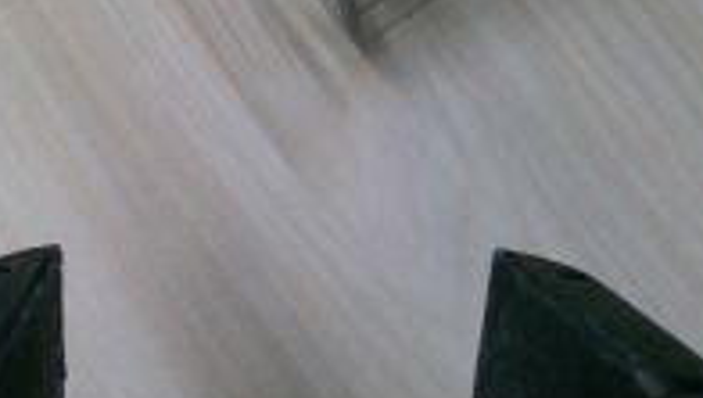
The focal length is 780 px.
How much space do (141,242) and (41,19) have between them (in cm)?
5.9

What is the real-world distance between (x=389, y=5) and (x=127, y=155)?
66 mm

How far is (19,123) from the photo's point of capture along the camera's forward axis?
0.17m

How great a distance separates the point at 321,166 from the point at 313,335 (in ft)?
0.12

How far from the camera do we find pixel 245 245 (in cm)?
16.7

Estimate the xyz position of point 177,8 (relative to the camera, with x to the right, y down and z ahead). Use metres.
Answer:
(-0.041, -0.044, 0.180)

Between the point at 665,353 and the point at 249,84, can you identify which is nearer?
the point at 665,353

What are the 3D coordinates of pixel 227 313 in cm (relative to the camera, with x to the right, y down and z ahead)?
(-2.6, 2.4, 16.3)

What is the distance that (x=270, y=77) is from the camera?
0.18m

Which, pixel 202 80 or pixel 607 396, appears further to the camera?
pixel 202 80

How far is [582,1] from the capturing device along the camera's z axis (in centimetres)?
19.3

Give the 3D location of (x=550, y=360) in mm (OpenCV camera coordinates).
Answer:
(21, 17, 88)

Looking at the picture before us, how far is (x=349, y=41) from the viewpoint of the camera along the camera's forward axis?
0.18 meters

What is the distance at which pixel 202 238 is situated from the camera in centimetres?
16.6

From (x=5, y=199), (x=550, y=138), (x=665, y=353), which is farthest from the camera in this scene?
(x=550, y=138)

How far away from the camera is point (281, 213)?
17.0 cm

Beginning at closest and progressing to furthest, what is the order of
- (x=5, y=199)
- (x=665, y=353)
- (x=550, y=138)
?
(x=665, y=353), (x=5, y=199), (x=550, y=138)

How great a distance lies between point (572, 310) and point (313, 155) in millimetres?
96

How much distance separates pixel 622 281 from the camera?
0.18 metres

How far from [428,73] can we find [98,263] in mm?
85

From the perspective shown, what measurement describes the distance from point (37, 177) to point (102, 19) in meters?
0.04

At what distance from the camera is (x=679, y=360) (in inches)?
3.04
